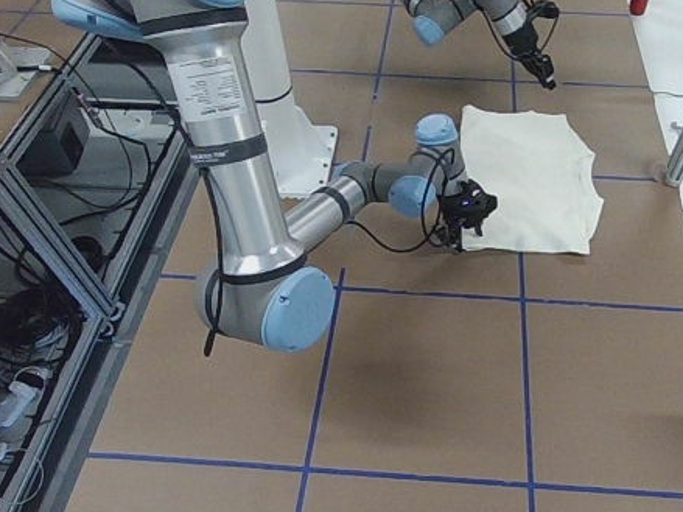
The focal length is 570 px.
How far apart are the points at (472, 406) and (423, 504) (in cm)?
20.7
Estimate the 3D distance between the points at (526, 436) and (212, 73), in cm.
78.2
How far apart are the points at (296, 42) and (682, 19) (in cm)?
140.2
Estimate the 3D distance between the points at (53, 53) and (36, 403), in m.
1.121
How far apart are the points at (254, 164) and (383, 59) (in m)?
1.245
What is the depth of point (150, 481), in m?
1.013
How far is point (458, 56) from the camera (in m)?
1.782
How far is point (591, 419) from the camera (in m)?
1.085
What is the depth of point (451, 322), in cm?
121.0
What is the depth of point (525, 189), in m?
1.430
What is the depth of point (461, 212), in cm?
113.8
